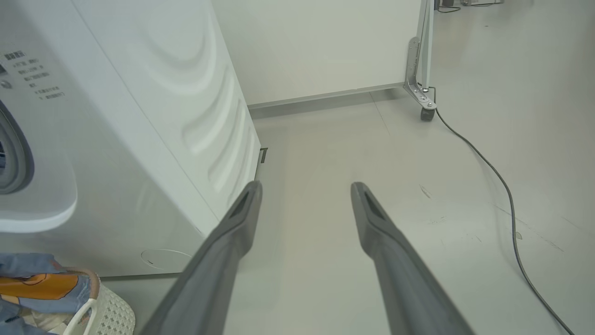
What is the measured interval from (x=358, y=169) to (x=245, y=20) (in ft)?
1.889

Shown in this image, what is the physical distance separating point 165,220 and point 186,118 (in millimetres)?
168

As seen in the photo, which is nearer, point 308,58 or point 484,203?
point 484,203

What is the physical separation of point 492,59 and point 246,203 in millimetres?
1485

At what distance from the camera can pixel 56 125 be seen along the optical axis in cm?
24.1

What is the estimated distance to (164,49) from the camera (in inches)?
13.52

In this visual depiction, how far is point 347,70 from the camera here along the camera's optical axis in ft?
2.681

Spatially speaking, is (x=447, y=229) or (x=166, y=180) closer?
(x=166, y=180)

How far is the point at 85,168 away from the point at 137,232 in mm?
143

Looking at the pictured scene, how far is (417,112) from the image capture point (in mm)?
837

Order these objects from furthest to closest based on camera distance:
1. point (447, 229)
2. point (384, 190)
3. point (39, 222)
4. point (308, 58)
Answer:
point (308, 58), point (384, 190), point (447, 229), point (39, 222)

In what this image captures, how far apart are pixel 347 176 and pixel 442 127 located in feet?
1.256

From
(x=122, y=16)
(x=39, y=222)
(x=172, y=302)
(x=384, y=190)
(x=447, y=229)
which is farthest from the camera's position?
(x=384, y=190)

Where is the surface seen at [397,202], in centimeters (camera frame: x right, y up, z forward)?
(26.0, -4.9, 57.1)

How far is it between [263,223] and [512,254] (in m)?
0.541

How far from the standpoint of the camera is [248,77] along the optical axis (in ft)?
2.730

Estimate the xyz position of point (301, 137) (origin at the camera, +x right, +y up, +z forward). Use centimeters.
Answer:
(3.0, 17.6, 87.1)

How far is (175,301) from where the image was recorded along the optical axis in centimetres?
6.0

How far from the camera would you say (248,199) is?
100 millimetres

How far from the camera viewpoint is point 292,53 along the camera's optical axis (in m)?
0.774

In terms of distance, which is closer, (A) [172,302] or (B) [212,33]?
(A) [172,302]

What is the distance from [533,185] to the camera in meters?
0.528

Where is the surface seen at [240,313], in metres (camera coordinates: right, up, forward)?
(-0.106, -0.259, 0.451)
